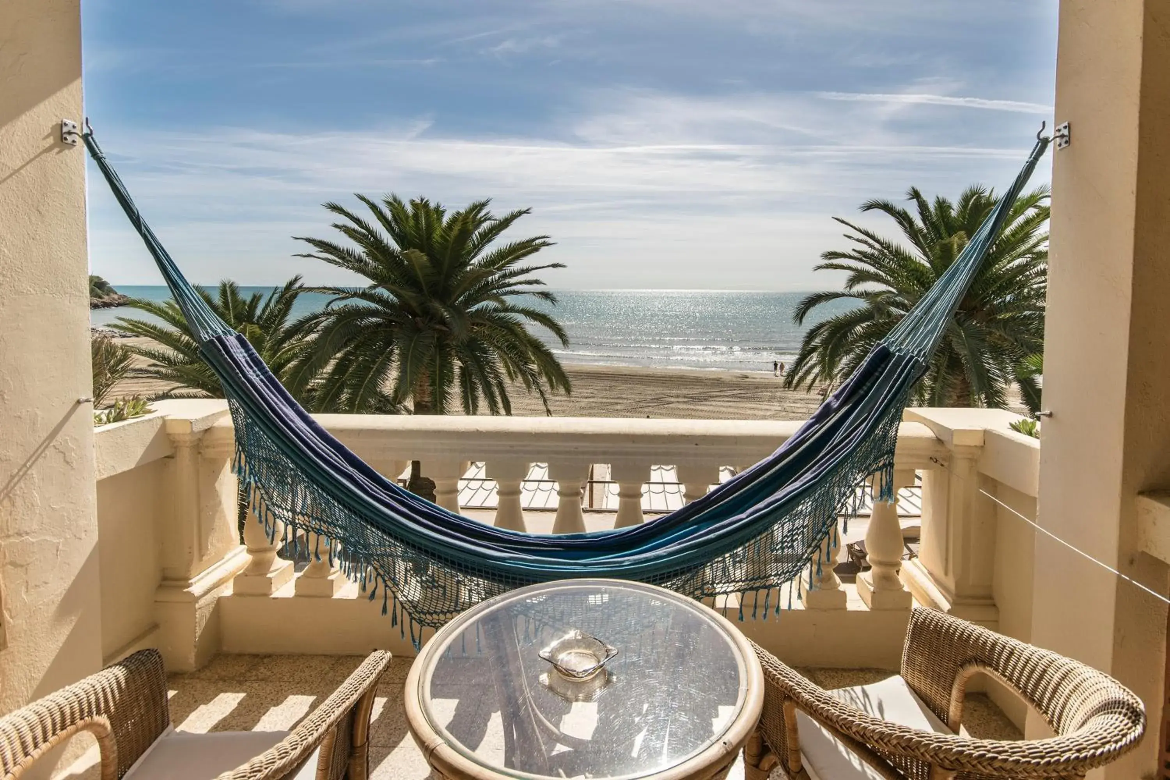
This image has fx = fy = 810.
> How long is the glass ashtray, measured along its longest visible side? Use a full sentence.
The overall length of the glass ashtray works out to 0.15m.
